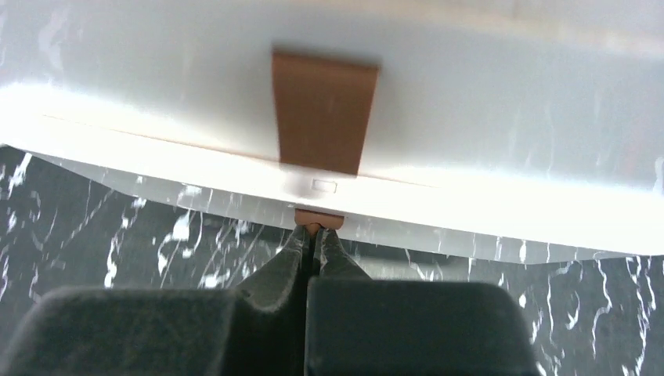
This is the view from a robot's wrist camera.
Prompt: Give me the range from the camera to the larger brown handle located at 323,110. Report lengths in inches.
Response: roughly 3.4 in

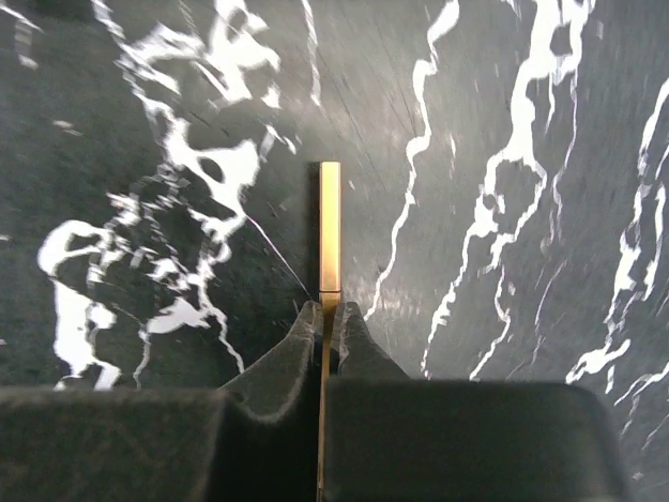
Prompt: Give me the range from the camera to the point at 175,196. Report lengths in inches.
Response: roughly 5.8 in

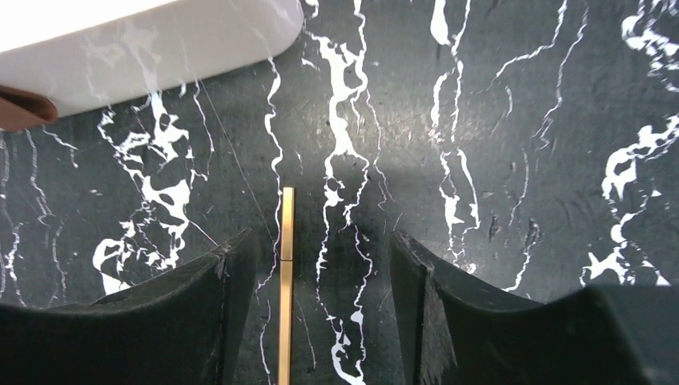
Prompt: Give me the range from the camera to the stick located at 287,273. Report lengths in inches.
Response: roughly 7.7 in

